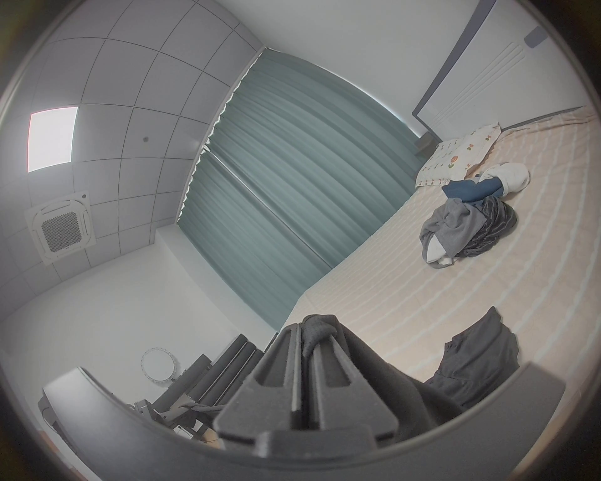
What's the camera's distance to the spot at pixel (x=275, y=178)?
A: 12 ft
B: 3 ft
C: 6 ft
C
Is the spot at pixel (x=163, y=308) more than 3 ft from where the picture was taken?
A: No
B: Yes
B
Tell me whether the spot at pixel (x=231, y=326) is closer to the camera than the spot at pixel (x=428, y=180).
A: Yes
B: No
B
what depth is the spot at pixel (x=321, y=160) at
A: 5 ft
B: 10 ft
A
Say whether the spot at pixel (x=375, y=101) sits closer to the lens than the spot at pixel (x=429, y=145) does.
A: No
B: Yes
A
Give an estimate of the distance between the spot at pixel (x=321, y=160) and the spot at pixel (x=231, y=326).
A: 1 ft
B: 2 ft
C: 9 ft
D: 4 ft
C
